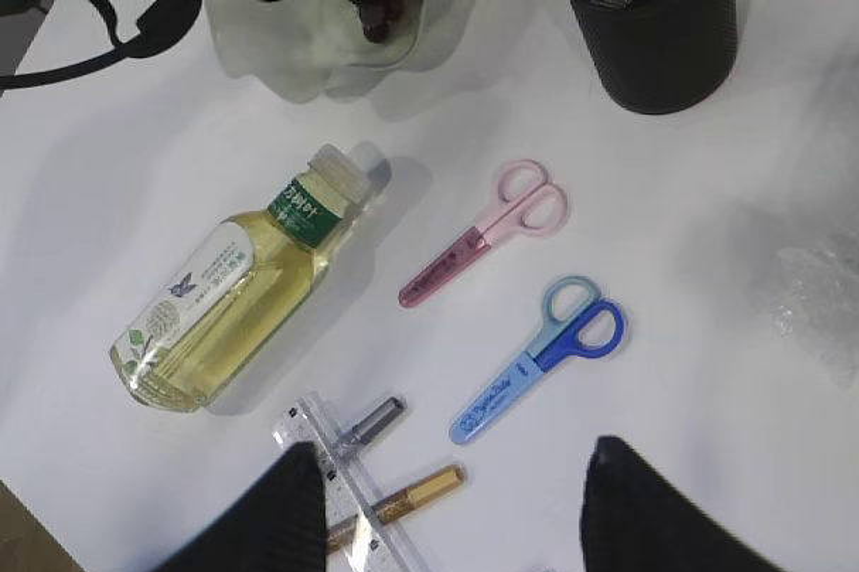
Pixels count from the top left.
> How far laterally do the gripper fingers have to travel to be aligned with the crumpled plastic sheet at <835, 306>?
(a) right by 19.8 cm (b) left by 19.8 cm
a
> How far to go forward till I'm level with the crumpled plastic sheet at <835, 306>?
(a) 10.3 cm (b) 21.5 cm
b
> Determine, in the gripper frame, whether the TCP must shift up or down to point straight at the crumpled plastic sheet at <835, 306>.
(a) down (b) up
a
